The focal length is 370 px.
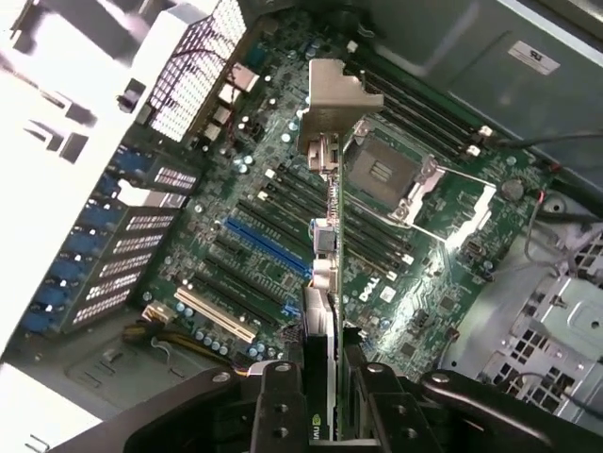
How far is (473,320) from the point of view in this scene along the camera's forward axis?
370 millimetres

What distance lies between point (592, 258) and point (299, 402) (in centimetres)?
37.0

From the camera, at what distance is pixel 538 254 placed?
0.366 meters

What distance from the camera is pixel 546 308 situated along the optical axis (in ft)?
0.907

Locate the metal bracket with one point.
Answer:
(330, 90)

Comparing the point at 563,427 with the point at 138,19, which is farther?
the point at 138,19

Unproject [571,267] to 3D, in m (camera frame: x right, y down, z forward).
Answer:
(0.259, 0.035, 0.350)

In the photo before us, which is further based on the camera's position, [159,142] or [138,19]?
[138,19]

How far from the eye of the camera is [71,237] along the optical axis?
230 mm

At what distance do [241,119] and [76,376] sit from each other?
24.6 cm

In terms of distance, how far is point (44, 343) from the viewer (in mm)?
250

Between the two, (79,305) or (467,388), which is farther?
(79,305)

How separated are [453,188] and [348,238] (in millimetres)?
111

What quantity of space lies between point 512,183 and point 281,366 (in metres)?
0.320

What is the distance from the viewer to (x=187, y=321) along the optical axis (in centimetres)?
36.1

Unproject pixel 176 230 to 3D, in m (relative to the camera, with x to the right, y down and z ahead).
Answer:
(-0.120, 0.000, 0.359)

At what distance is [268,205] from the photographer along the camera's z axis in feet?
1.159

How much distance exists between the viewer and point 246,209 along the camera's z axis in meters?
0.345
